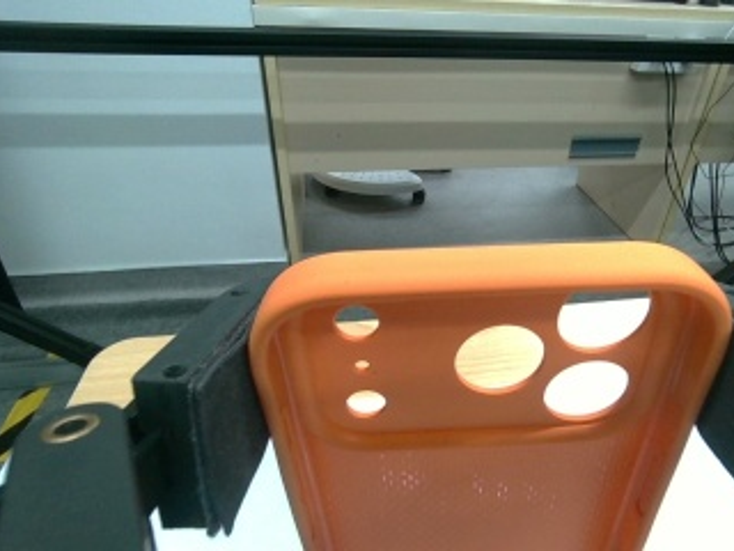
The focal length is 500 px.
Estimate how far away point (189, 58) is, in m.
1.09
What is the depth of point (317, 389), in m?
0.08
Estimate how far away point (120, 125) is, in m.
1.15
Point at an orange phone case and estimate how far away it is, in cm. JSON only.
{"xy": [434, 458], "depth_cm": 9.0}
